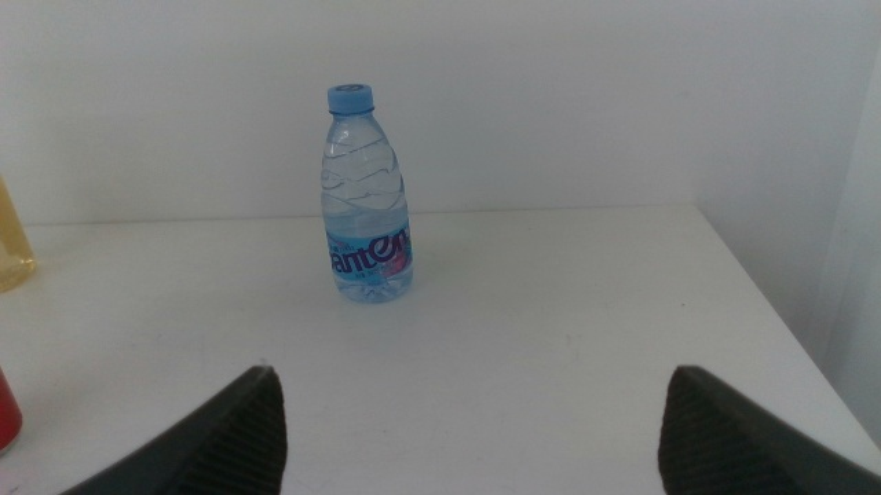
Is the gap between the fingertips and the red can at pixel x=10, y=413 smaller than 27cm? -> No.
